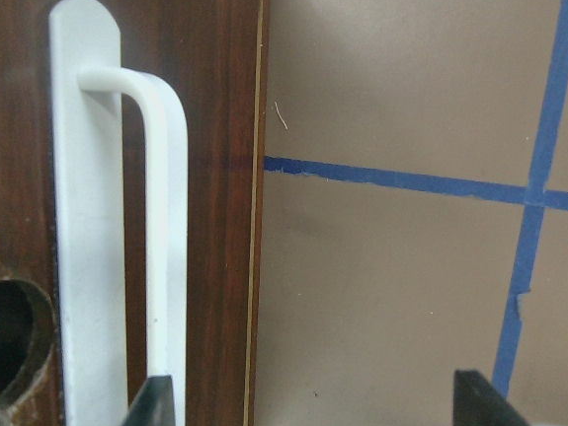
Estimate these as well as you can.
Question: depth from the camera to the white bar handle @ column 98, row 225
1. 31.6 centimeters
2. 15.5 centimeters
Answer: 2

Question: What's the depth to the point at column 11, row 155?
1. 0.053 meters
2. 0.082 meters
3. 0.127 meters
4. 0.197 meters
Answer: 3

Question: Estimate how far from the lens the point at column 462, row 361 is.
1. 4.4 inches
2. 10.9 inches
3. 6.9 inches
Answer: 2

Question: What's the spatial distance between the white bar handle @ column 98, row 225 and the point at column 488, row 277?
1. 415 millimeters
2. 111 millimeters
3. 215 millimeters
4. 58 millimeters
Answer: 3

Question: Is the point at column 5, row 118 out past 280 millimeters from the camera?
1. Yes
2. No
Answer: 2

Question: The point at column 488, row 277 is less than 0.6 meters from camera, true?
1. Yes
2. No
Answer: 1

